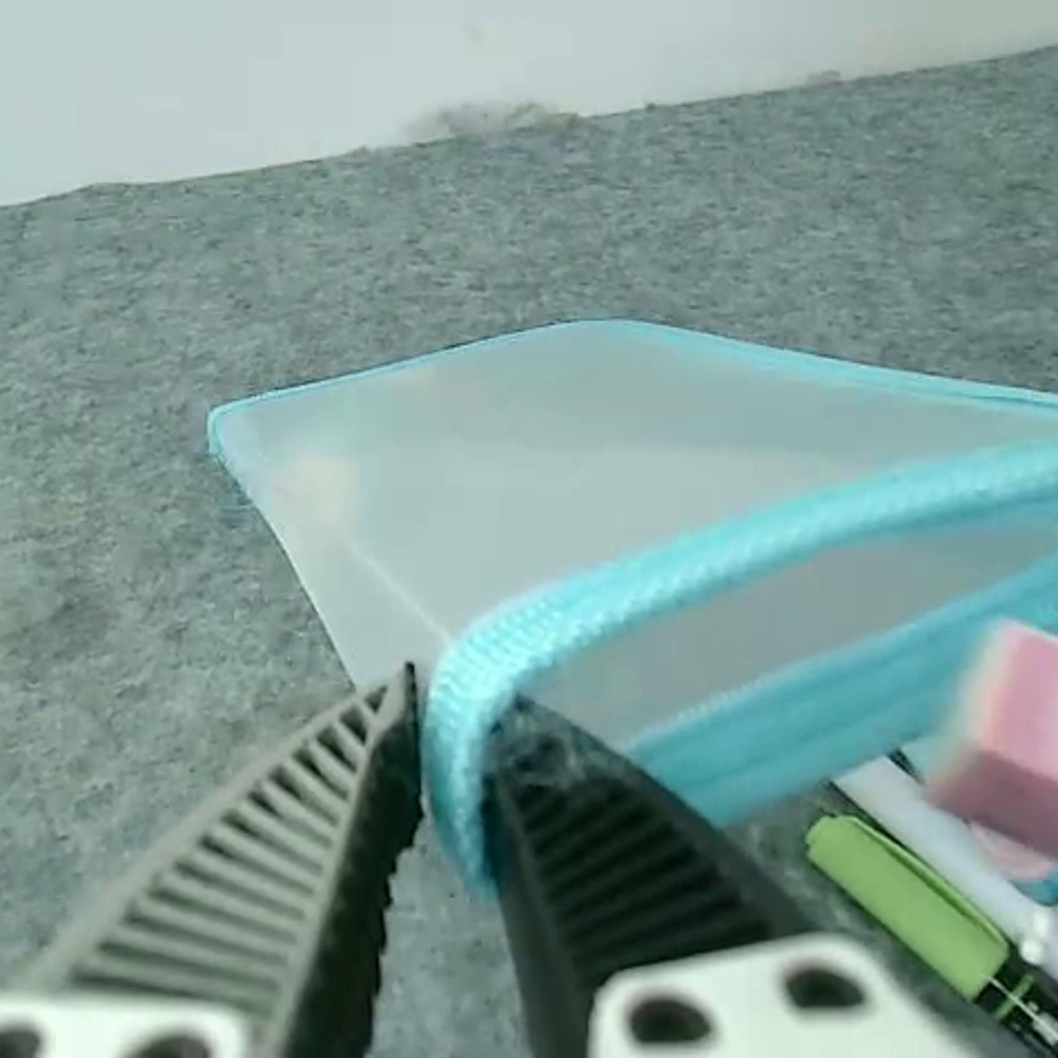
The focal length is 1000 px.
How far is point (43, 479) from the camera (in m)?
0.332
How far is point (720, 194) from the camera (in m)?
0.429
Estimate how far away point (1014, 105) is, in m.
0.459
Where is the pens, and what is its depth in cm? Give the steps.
Position in the image: (918, 898)
Opposite edges: (940, 974), (988, 920)
Size in the image = √((988 − 940)² + (974 − 920)²) = 72 px
Physical size ≈ 1.5 cm
Distance from the camera = focal length × physical size ÷ size in the image = 1000 × 1.5 ÷ 72 = 20.8 cm
